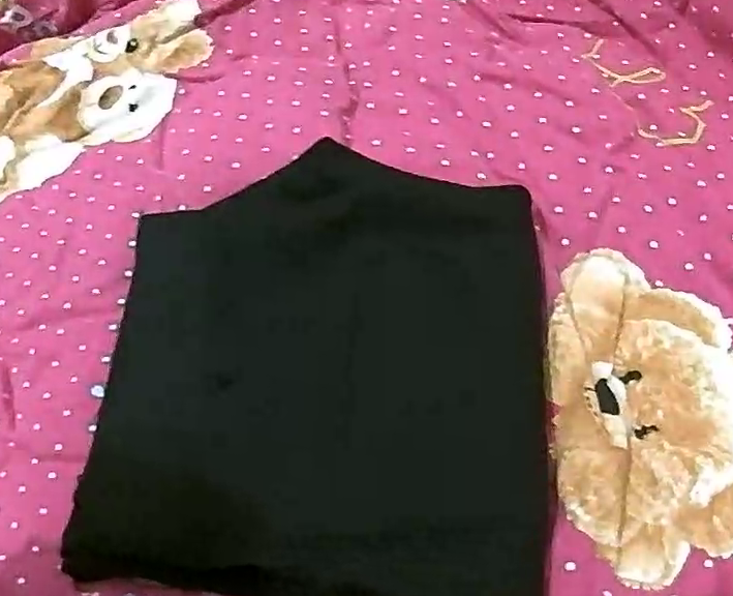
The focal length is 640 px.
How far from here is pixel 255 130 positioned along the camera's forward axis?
1.214ft

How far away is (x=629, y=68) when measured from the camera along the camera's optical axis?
0.361 meters

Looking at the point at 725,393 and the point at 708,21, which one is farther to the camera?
the point at 708,21

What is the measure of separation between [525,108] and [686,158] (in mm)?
95

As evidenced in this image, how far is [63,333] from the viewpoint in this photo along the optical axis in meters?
0.335

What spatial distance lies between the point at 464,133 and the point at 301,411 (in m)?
0.190

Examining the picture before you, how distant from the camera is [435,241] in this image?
300mm

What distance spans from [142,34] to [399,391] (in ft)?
1.135

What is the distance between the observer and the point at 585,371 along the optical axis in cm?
26.7

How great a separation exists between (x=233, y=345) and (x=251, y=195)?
0.285ft

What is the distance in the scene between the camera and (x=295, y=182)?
328mm

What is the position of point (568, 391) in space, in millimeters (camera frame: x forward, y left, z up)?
(261, -87, -36)

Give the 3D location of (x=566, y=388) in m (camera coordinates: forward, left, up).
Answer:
(0.262, -0.086, -0.035)

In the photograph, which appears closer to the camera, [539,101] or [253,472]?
[253,472]

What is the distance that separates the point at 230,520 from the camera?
24.7 cm

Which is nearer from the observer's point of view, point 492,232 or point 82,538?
point 82,538

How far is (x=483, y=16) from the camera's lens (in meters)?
0.402

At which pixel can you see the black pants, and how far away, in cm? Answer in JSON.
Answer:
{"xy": [326, 412], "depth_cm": 26.6}
